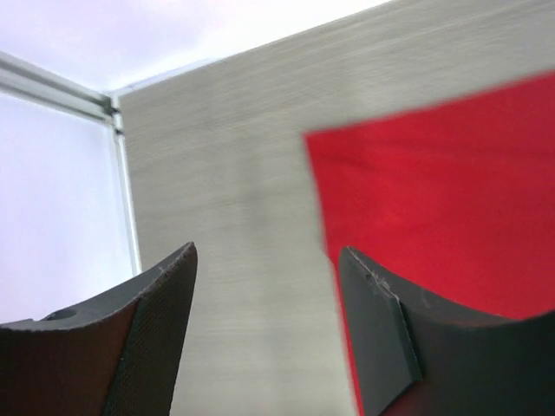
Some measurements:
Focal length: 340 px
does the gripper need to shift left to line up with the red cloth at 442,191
nope
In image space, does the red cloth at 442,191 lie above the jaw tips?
Yep.
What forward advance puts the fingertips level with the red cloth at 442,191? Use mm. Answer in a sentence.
Moving straight along its axis, the tool tip reaches the level of the red cloth at 442,191 after 129mm.
